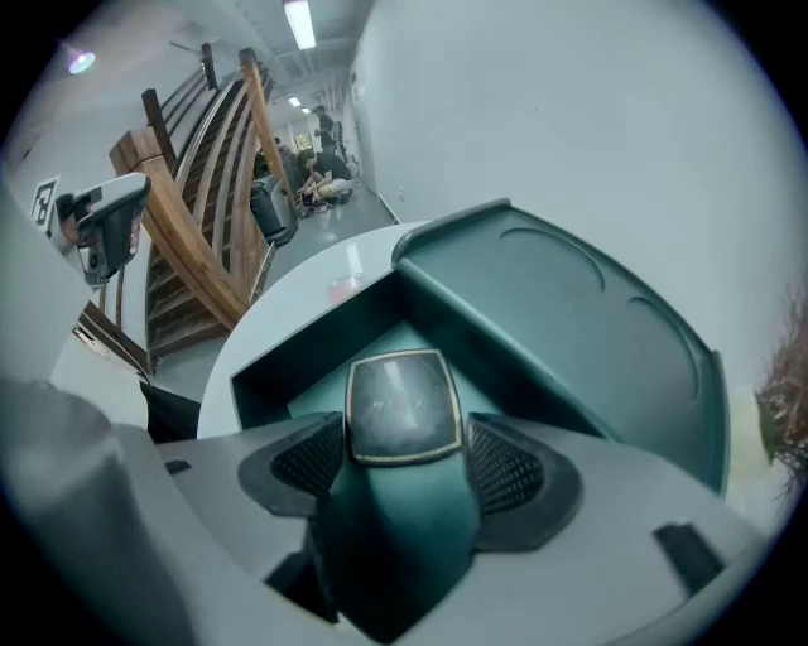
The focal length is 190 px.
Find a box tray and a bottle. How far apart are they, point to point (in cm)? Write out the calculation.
Box tray: at (297, 377), depth: about 11.7 cm
Bottle: at (402, 424), depth: about 9.6 cm
Difference across the image: about 7.4 cm
Depth difference = 11.7 - 9.6 = 2.1 cm
Distance = sqrt(difference across the image^2 + depth difference^2) = sqrt(7.4^2 + 2.1^2) = 7.7 cm
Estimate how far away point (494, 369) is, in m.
0.090
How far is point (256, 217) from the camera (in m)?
1.472
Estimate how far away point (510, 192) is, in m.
0.425
